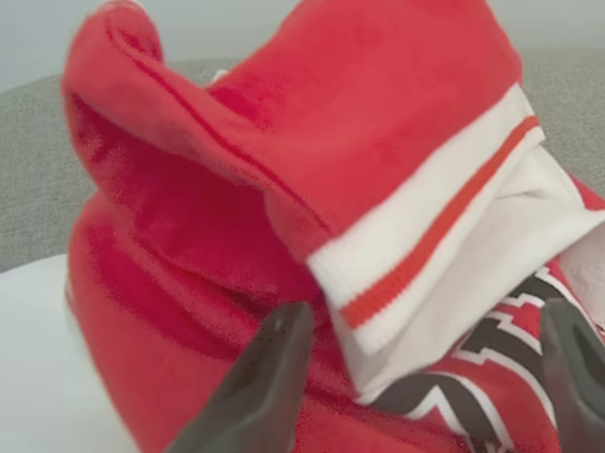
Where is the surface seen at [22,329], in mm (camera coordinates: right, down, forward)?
(-54, 21, 128)

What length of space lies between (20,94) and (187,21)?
0.660ft

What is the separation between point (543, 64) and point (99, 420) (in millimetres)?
247

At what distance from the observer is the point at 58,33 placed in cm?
46.4

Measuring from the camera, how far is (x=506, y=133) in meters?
0.13

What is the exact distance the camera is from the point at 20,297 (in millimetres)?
133

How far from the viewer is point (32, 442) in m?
0.11

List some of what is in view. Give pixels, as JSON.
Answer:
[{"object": "red clothing", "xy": [301, 102]}]

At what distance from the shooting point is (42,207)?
23.6cm

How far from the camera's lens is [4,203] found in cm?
24.3

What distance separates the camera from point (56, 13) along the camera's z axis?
17.86 inches

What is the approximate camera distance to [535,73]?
0.27 m

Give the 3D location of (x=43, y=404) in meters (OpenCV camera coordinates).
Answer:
(-0.047, 0.033, 0.118)
